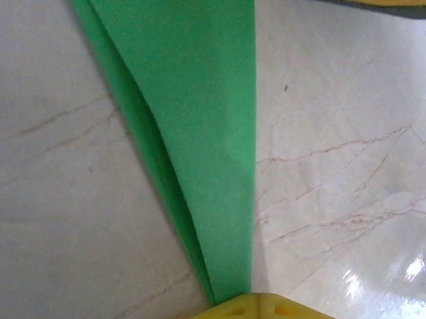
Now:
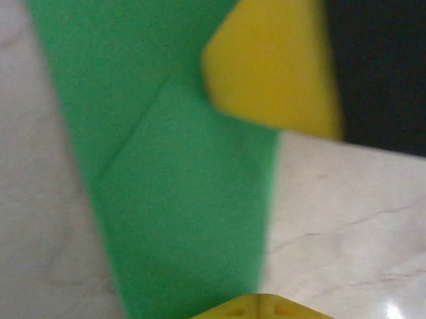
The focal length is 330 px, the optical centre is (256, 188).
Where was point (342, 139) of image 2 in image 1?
moved
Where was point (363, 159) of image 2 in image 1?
[334, 76]
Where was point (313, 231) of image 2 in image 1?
[277, 156]
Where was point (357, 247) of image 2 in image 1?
[328, 180]
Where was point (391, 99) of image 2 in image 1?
out of view
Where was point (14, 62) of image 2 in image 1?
out of view
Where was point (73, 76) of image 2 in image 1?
out of view
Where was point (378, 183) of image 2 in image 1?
[350, 108]
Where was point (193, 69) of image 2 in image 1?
moved
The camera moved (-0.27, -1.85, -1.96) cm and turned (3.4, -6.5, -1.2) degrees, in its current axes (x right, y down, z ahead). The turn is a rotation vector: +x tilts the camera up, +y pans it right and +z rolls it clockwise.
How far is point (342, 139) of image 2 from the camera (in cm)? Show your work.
Match in image 1: it moved, so can't triangulate
Depth by eye ~ 6.0 cm
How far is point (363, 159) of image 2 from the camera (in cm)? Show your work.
Match in image 1: (334, 76)
Lens distortion: small
With the camera's turn undone = (334, 76) rotated by (-3.4, 6.5, 1.2) degrees = (375, 96)
Shift in y = 96 - 159 = -63 px
Pixels from centre = 96 - 188 = -92 px
Depth = (focal length * move down - pixels from centre * move ahead) / shift = (330 * (-1.85) - (-92) * (-1.96)) / (-63) = (-610.5 - 180.32) / (-63) = -790.82 / (-63) = 12.6 cm
